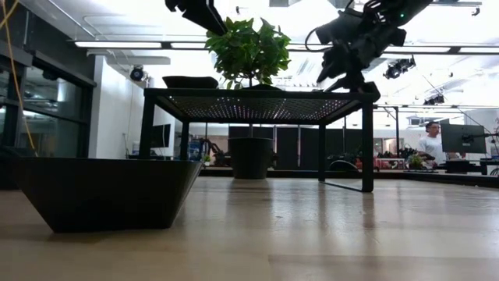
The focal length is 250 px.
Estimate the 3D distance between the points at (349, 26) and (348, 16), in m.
0.026
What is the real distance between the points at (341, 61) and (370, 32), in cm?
10.5
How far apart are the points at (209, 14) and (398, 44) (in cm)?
39.8
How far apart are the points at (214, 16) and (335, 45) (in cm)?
24.0
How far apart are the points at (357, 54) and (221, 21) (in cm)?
27.9
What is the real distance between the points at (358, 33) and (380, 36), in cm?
5.7
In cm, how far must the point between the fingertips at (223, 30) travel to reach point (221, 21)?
2.4
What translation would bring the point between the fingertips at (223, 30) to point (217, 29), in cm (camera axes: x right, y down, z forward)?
-1.0, 0.7, -2.2
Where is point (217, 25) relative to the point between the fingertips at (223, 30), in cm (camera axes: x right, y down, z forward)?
-0.9, 0.1, -2.6
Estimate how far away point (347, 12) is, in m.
0.585
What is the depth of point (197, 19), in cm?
46.6
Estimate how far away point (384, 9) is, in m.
0.510
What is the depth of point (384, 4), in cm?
50.7
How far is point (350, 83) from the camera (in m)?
0.502
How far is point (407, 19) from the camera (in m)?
0.531
